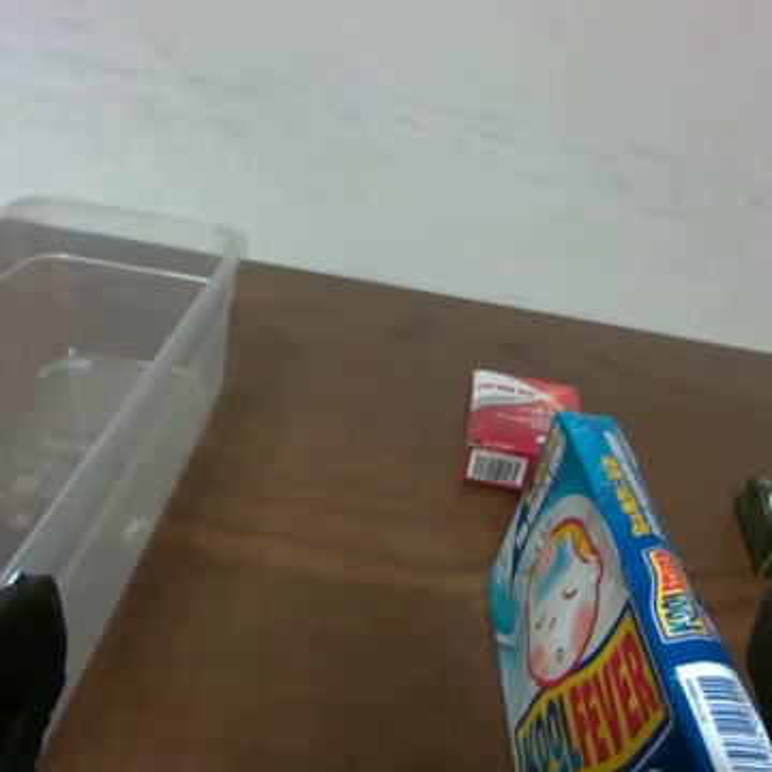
How far is the fingertip position from the red box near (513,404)?
a. 329 millimetres b. 647 millimetres c. 1273 millimetres d. 167 millimetres
a
Given the wrist camera frame, should the end effector be moved up or down to point directly at the packet near (629,700)?
a. up b. down
b
Tell me which way, left or right, the TCP should go for the packet near (629,700).
a. left b. right
b
How far should the end effector advance along its axis to be level with the packet near (629,700)?
a. 69 millimetres b. 137 millimetres
a
